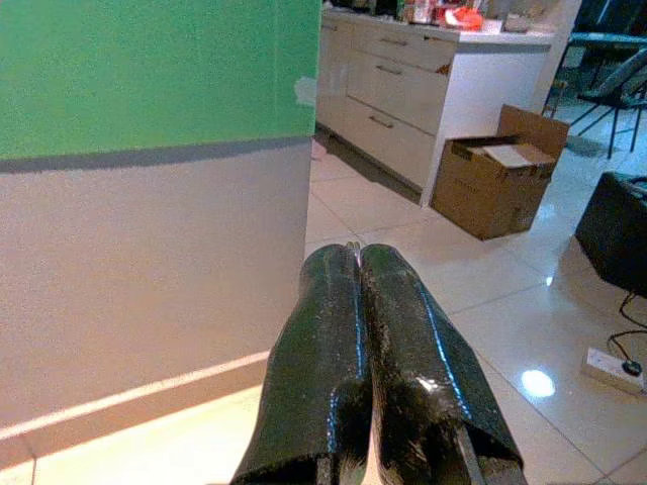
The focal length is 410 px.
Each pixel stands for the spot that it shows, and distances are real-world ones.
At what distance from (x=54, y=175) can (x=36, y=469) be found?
2.013 ft

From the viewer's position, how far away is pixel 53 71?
52.0 centimetres

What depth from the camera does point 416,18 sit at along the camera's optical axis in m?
1.69

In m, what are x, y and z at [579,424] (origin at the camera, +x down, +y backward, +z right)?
(0.423, -0.927, 0.576)

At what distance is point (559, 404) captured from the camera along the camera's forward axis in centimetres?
96.9

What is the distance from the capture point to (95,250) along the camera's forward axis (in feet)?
2.20

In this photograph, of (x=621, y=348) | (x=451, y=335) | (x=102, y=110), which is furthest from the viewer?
(x=621, y=348)

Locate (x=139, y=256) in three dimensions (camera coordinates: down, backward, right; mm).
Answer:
(31, -708, -323)

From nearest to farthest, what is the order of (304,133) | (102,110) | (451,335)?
(451,335) → (102,110) → (304,133)

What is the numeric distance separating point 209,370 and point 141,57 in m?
0.64

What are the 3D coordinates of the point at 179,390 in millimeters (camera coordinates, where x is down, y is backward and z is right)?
(327, -878, -314)

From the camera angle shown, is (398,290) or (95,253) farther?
(95,253)

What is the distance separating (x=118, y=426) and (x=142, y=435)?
5.3cm

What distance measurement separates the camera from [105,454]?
83.1cm

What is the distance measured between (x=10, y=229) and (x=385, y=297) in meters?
0.71

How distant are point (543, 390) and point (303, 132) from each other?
847mm

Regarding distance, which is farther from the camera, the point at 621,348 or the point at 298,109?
the point at 621,348

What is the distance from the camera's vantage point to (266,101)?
2.163ft

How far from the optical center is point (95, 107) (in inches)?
22.07

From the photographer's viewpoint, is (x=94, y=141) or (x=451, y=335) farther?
(x=94, y=141)

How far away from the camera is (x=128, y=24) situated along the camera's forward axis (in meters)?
0.53

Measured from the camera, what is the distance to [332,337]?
0.06 meters

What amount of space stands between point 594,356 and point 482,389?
125.1 centimetres
